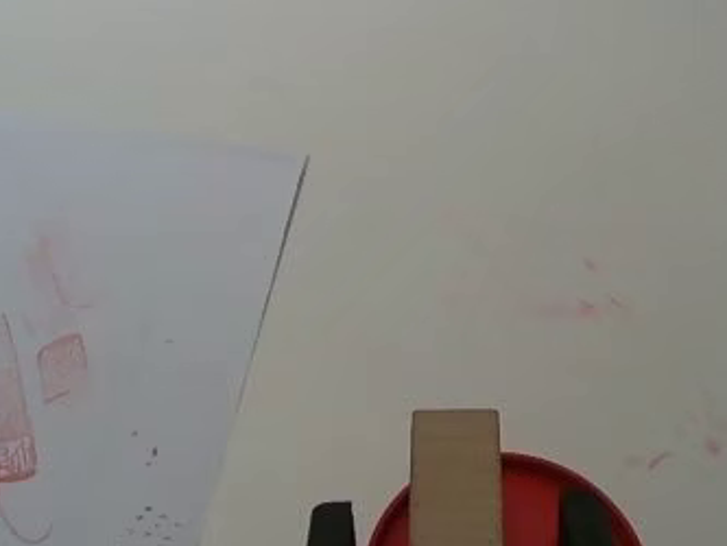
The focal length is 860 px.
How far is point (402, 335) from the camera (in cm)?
24.5
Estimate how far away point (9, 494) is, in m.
0.217
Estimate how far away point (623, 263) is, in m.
0.261
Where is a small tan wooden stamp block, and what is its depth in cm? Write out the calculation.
Location: (457, 538)
Endpoints: (409, 542), (503, 542)
Apparent size = 503 - 409 = 94 px
True size ~ 1.7 cm
Depth = focal length * true size / apparent size = 860 * 1.7 / 94 = 15.6 cm
